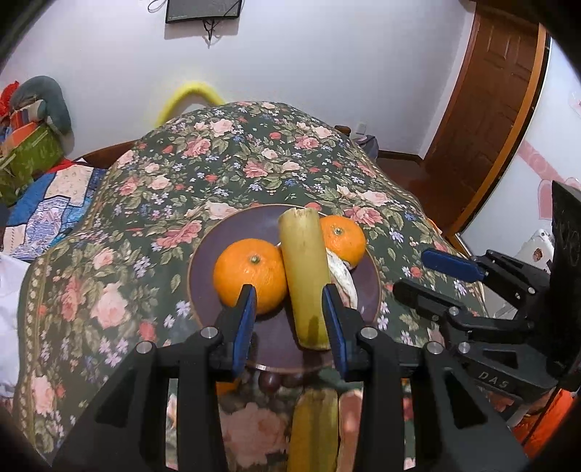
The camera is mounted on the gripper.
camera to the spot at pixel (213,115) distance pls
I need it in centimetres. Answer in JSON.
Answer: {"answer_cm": 46.9}
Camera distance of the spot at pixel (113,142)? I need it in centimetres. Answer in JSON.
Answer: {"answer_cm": 100.1}
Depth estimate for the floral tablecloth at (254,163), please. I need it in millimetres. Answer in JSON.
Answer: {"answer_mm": 424}
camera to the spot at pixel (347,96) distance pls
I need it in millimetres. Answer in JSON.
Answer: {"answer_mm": 1346}
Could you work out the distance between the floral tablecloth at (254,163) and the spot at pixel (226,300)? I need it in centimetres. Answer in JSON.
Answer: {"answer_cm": 31.9}
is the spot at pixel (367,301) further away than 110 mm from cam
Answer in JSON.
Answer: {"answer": true}
